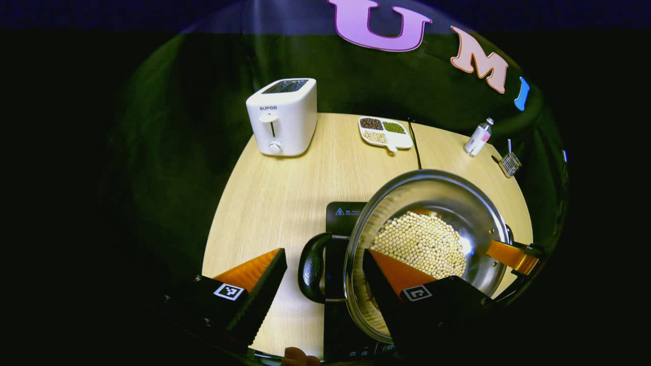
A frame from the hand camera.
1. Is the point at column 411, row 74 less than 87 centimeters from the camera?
yes
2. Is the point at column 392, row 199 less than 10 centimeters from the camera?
no
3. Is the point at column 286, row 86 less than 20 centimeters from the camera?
no
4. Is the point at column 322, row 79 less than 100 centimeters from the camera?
yes
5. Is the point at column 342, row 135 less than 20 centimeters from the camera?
no
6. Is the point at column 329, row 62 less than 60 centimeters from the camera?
yes
